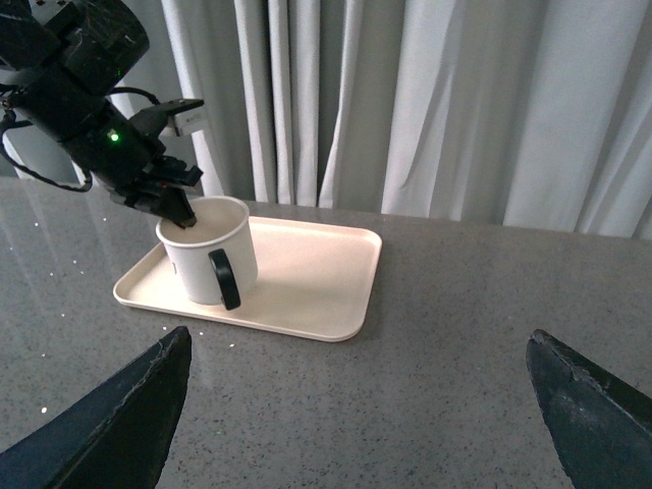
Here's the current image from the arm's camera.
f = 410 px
You're trying to reach the mug at 211,255. Move left or right?
[a] right
[b] left
b
From where this photo was taken, how far away is the mug at 211,255?
[a] 0.403 meters
[b] 0.285 meters
[c] 0.569 meters
[d] 0.202 meters
a
